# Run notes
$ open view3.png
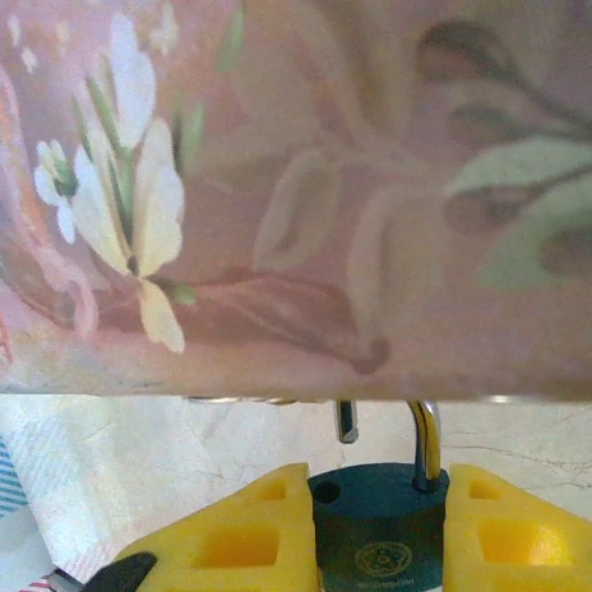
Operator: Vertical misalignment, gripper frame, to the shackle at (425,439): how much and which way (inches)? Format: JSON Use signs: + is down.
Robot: {"down_in": -0.7}
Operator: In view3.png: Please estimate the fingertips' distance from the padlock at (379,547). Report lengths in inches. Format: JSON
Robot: {"answer_in": 0.7}
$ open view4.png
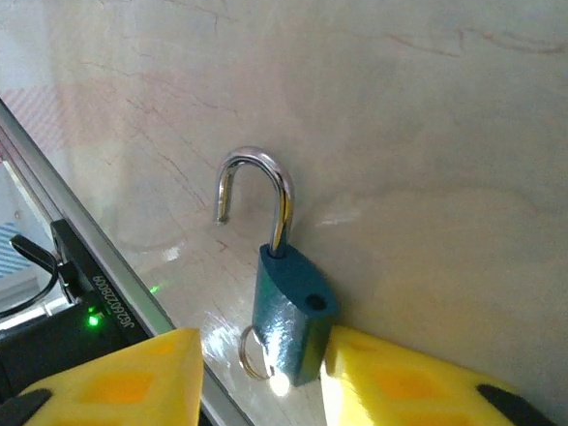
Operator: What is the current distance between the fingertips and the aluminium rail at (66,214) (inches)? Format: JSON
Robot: {"answer_in": 8.9}
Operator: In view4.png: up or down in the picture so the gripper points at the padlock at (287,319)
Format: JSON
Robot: {"answer": "up"}
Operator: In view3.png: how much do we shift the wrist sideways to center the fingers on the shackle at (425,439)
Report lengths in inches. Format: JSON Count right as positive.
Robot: {"right_in": 0.3}
